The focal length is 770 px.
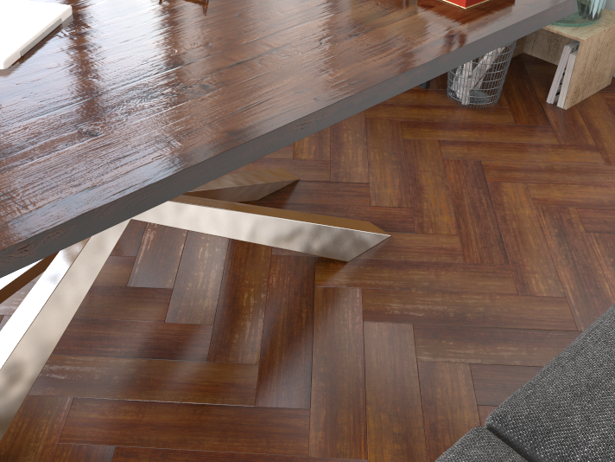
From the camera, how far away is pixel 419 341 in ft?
6.69

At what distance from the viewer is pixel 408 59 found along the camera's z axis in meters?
1.66

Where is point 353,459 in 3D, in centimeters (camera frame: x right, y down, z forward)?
(10, 51, 174)

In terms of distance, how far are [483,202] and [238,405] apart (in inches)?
45.1

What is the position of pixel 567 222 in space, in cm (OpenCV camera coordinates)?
(83, -3, 247)

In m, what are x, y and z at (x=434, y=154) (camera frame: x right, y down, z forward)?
(0.46, -0.28, 2.78)

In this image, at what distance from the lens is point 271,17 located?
1.83 meters

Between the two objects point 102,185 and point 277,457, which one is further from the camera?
point 277,457

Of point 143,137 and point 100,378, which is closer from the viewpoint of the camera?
point 143,137

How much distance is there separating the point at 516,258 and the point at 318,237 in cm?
61

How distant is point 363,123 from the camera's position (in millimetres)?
2945

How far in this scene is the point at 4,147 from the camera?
1342mm

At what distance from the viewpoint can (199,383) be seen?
190 centimetres

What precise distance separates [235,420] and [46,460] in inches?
17.1

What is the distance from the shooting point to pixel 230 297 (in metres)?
2.15

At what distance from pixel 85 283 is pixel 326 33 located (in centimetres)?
82

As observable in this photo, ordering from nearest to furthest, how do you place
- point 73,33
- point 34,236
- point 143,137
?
point 34,236 → point 143,137 → point 73,33

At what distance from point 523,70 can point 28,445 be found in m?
2.54

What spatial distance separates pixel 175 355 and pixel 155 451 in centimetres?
29

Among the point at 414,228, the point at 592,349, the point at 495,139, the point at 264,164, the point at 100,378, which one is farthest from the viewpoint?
the point at 495,139

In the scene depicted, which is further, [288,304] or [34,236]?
[288,304]

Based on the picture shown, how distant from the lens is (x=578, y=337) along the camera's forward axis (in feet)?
5.25

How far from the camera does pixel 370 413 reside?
6.05 feet
